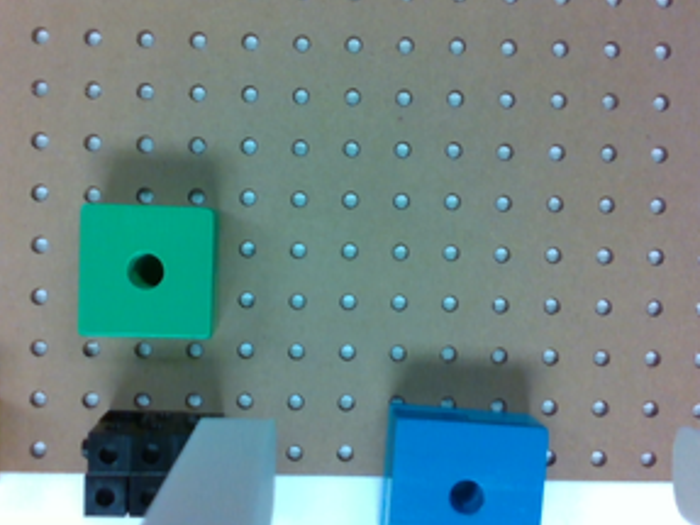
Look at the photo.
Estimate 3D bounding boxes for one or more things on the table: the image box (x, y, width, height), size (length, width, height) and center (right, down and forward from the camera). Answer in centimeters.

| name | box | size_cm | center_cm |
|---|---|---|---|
| green cube block | [78, 205, 139, 134] | [6.1, 6.0, 3.2] | [-9.3, 0.4, 35.2] |

